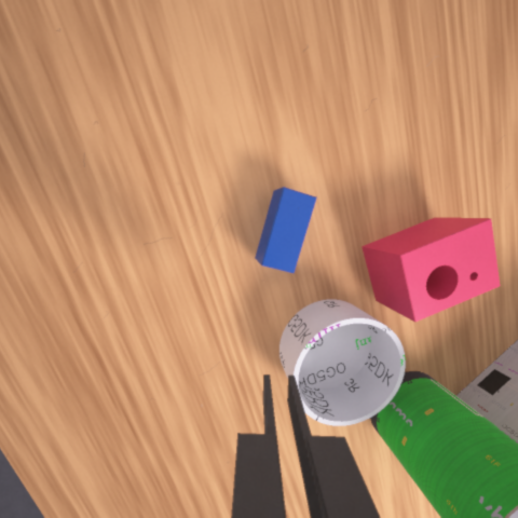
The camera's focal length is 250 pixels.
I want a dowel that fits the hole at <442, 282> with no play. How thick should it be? 2.5 centimetres
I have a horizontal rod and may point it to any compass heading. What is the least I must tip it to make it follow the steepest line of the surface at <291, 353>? 90°
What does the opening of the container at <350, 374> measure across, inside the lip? 8.0 centimetres
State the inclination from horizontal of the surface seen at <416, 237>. 90°
